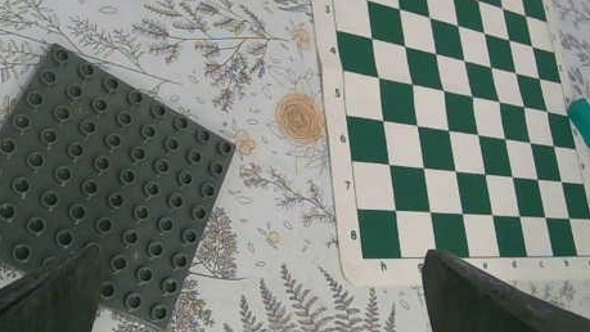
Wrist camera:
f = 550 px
Is the grey studded baseplate located at the right of the gripper, in this picture? (yes/no)
Answer:
No
Depth to the grey studded baseplate, please. [m] Leave out the unit.
Answer:
0.314
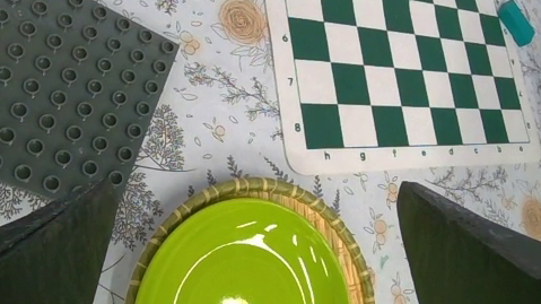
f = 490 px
Is the dark studded baseplate located at the right of the gripper, in this picture? (yes/no)
Answer:
No
Depth to the dark studded baseplate, please. [m] Leave out the unit.
Answer:
0.276
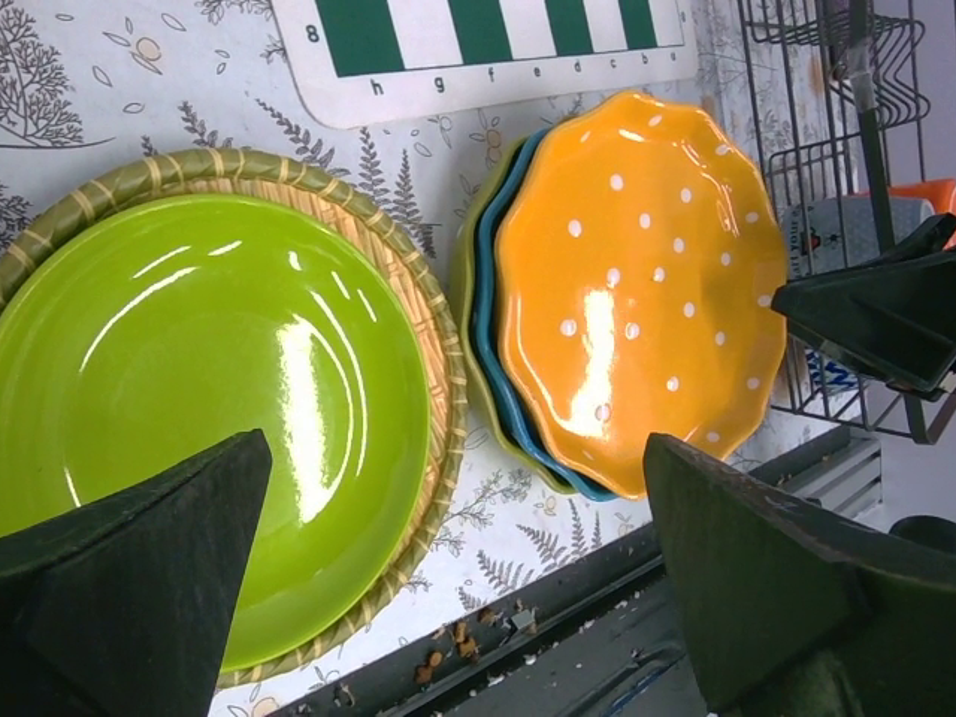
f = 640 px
Is the green plate at pixel 205,324 located at the right of the gripper, in this picture? (yes/no)
Answer:
No
Depth to the green plate at pixel 205,324, please. [m] Leave out the unit.
Answer:
0.209
